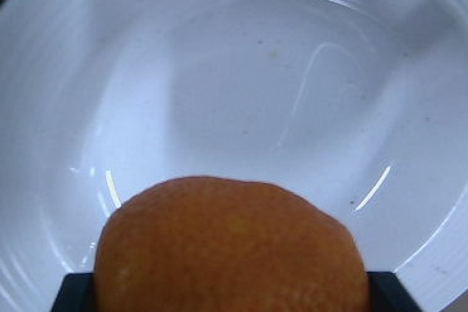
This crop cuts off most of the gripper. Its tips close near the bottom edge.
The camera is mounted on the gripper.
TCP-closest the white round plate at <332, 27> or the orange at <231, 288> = orange
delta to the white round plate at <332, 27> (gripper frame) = right by 4.0 cm, up by 7.4 cm, forward by 5.3 cm
